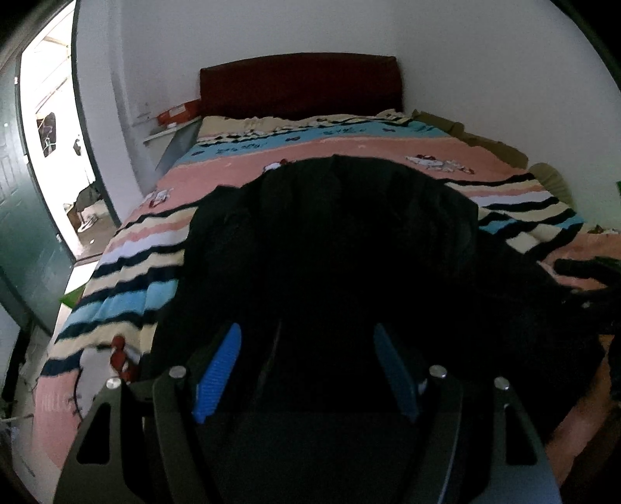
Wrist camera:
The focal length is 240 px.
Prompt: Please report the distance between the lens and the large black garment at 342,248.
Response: 24.3cm

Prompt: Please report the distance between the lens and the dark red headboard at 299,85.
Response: 129.2cm

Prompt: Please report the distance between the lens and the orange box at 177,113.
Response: 114.1cm

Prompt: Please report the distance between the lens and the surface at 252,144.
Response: 106.2cm

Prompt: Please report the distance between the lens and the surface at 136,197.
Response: 107.1cm

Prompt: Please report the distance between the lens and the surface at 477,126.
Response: 85.1cm

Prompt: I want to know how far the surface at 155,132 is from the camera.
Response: 109.9cm

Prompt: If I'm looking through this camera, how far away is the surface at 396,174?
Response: 27.8cm

